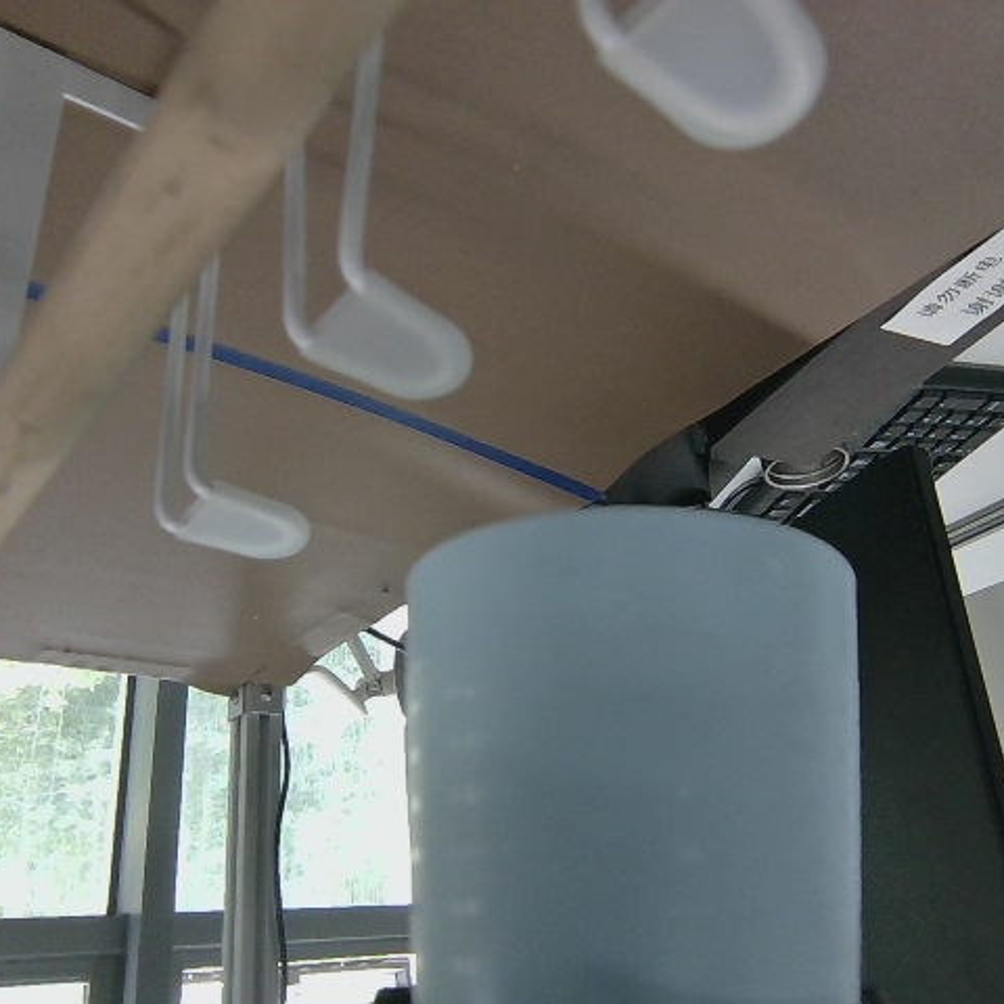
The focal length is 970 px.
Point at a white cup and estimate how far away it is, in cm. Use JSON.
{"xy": [632, 678], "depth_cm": 12.1}
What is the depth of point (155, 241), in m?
0.105
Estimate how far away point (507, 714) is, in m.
0.125
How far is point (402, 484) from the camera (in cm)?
51.1
